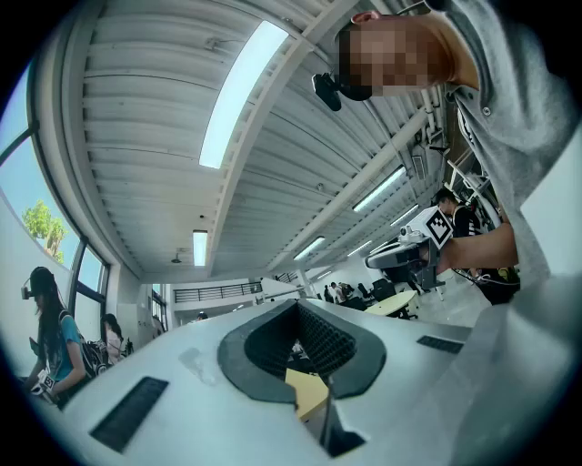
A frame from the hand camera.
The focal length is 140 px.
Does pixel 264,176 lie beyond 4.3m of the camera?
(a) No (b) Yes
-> (a)
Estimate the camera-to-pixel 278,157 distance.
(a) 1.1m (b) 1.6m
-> (b)
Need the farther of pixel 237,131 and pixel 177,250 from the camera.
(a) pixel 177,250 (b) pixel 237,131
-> (a)
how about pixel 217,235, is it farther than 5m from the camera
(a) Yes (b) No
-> (b)
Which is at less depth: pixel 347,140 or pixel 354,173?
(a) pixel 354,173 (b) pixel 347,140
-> (b)
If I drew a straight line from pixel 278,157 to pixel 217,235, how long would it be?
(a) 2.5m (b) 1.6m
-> (b)
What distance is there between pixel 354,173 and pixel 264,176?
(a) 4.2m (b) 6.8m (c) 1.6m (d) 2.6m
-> (c)
